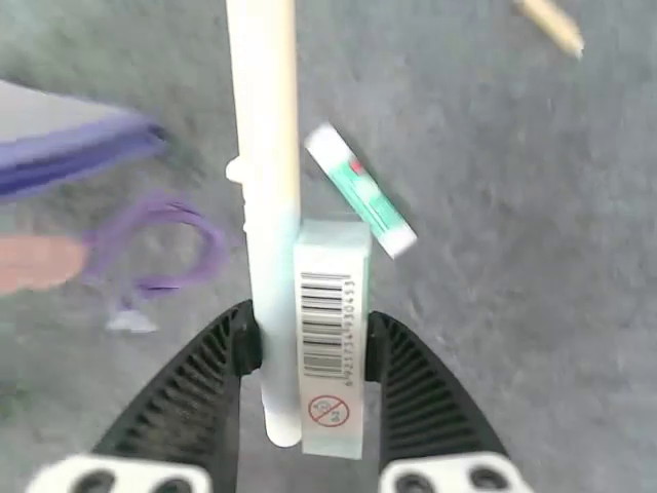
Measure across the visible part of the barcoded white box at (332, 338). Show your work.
Real span ≈ 1.8 cm
Edge pixels: (296, 337), (365, 340)
Span in pixels = √((365 - 296)² + (340 - 337)²) = 69 px
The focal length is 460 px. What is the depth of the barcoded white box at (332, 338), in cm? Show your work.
Distance from the camera = focal length × real span / span in pixels = 460 × 1.8 / 69 = 12.0 cm
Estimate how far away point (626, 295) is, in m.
0.287
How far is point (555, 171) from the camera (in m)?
0.290
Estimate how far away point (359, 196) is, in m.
0.277
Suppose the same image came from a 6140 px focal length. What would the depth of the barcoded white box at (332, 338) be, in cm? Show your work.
Distance from the camera = focal length × real span / span in pixels = 6140 × 1.8 / 69 = 160.2 cm
